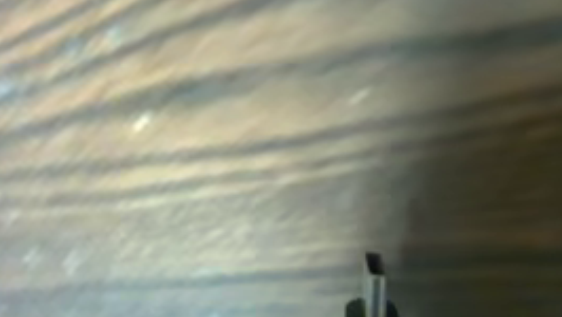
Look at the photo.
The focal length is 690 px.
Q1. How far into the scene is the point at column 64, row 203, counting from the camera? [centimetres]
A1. The camera is 13.9cm from the point at column 64, row 203.

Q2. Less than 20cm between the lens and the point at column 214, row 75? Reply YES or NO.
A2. YES

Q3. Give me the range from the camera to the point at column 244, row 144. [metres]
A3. It's roughly 0.105m from the lens.

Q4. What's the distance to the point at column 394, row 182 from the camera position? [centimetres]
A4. Looks like 9.2cm.

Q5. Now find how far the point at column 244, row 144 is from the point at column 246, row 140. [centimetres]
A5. It comes to 0.1cm.

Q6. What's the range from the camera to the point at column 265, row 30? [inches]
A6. About 3.6in from the camera.

